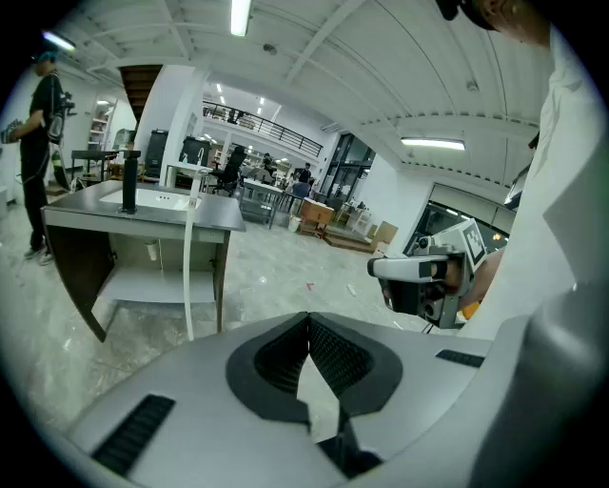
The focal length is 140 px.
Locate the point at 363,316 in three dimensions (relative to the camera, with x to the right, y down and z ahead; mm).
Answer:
(605, 777, 1382)

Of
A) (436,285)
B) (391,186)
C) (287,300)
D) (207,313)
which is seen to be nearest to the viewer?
(436,285)

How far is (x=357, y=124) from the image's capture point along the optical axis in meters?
2.608

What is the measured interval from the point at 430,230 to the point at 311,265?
3795 millimetres

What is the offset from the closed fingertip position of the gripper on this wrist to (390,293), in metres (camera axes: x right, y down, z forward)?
(0.116, 0.019, 0.078)

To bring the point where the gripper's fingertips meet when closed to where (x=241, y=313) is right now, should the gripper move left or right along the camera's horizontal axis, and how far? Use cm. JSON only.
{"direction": "left", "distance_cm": 48.6}

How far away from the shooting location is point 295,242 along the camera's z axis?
8.462ft

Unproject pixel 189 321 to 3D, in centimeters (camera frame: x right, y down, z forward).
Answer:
(-44.3, 29.6, 42.1)

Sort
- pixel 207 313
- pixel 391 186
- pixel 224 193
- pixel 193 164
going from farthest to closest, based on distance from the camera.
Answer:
pixel 391 186 > pixel 224 193 > pixel 193 164 > pixel 207 313

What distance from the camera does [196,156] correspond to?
2.003m

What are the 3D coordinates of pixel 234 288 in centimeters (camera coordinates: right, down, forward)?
(-61.7, 38.3, 114.0)

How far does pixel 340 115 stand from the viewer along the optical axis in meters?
2.431

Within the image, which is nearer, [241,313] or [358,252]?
[241,313]

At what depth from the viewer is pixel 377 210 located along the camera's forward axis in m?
4.335

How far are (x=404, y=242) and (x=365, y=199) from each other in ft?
6.658

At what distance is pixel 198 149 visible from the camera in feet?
6.566

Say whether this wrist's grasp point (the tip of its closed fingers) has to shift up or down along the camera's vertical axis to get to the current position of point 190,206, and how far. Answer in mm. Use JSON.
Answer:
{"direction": "up", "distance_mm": 159}

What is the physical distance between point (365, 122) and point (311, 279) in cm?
342.0

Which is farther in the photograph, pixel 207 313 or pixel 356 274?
pixel 356 274

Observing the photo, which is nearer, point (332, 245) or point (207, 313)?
point (207, 313)

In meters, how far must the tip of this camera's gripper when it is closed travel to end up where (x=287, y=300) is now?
1.247

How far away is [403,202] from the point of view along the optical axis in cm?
363.6

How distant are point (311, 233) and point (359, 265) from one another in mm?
1383

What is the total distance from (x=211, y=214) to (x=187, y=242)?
0.495ft

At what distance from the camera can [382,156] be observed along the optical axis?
3.395m

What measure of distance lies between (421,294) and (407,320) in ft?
6.719

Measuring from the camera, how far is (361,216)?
4.323 metres
